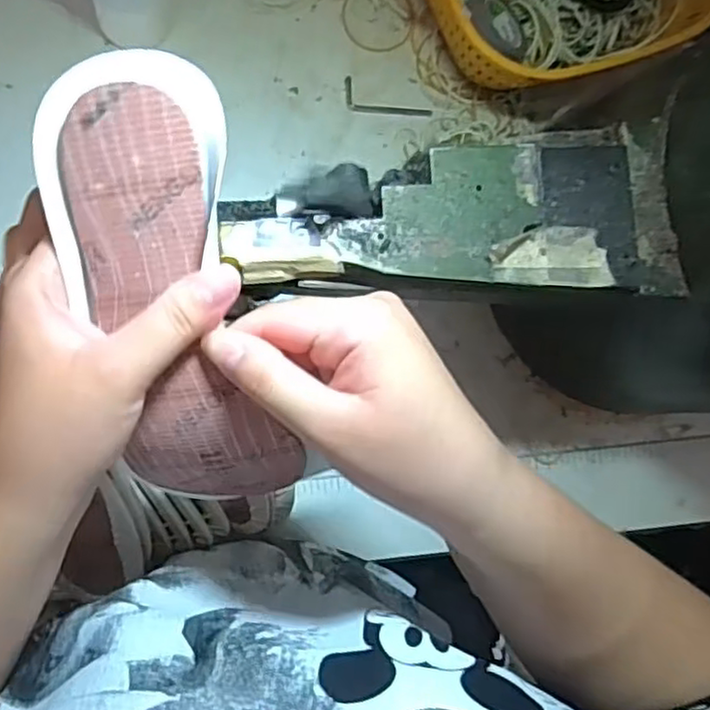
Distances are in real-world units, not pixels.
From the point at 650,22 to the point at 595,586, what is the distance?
0.42m

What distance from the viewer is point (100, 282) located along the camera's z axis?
25.5 cm

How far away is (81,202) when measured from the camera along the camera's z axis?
0.24 m

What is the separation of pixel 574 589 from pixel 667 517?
0.29 metres

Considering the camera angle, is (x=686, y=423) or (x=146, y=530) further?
(x=686, y=423)

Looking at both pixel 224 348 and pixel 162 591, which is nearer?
pixel 224 348

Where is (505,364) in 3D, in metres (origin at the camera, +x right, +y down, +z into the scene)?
(0.107, 0.007, 0.529)

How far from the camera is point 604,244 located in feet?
1.13

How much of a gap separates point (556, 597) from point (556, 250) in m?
0.16

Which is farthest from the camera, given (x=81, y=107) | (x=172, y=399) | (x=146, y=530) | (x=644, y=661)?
(x=146, y=530)

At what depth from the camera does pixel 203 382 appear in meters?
0.27

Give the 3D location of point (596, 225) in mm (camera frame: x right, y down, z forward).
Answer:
(111, -62, 345)

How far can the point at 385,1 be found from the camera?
519 mm

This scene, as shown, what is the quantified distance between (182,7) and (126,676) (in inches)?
17.45

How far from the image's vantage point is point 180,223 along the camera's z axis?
252mm

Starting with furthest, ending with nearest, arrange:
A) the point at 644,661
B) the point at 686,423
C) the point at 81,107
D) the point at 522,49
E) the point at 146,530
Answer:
the point at 686,423 → the point at 522,49 → the point at 146,530 → the point at 644,661 → the point at 81,107

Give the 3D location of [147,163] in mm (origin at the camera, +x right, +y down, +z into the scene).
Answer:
(-78, -72, 242)

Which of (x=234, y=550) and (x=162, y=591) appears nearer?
(x=162, y=591)

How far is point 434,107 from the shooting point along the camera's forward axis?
1.720 ft

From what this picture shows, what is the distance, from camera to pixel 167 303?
247mm

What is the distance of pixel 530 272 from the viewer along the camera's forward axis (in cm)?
33.9

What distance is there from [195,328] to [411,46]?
366 mm

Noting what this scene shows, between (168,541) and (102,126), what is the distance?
0.27 metres
